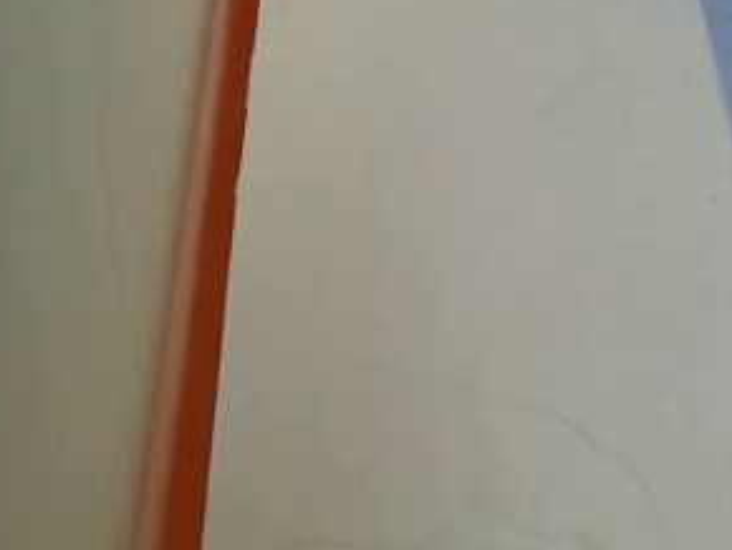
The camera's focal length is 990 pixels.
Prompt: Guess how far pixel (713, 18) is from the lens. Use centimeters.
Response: It's about 21.9 centimeters away.

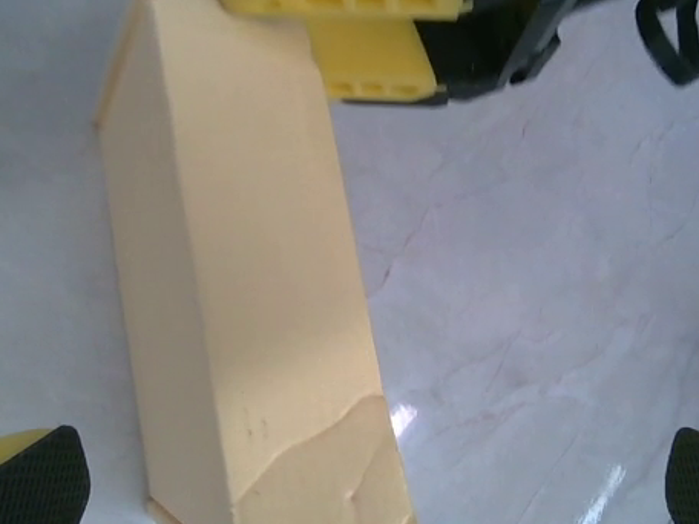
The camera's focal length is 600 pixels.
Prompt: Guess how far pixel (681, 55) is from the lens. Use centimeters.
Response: It's about 18.0 centimeters away.

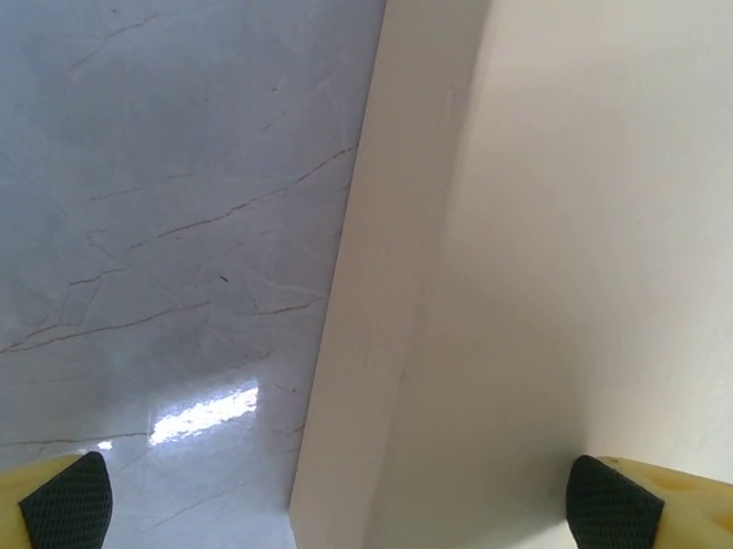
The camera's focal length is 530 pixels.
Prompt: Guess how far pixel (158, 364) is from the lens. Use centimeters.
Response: It's about 10.1 centimeters away.

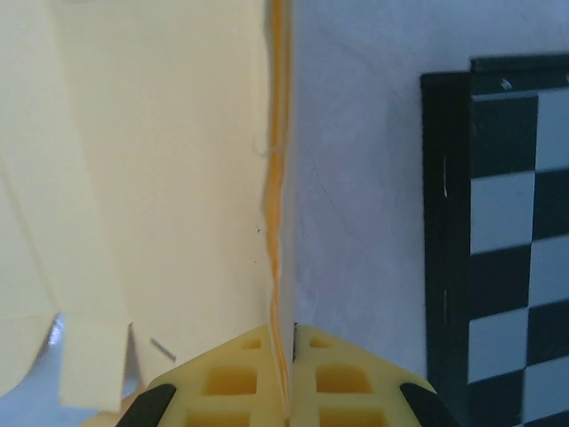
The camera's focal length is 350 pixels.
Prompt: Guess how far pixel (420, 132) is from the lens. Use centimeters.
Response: It's about 21.0 centimeters away.

